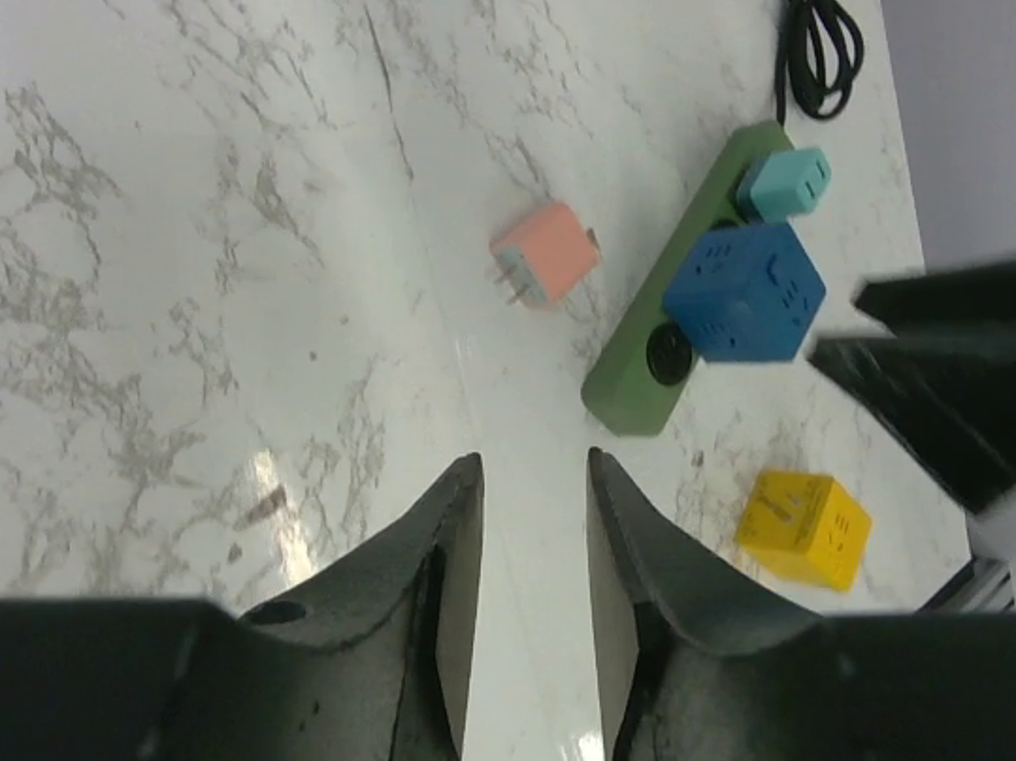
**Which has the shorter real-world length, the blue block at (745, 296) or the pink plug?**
The pink plug.

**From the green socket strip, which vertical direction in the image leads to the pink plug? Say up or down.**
Up.

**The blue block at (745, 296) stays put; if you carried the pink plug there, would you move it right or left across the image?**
Right.

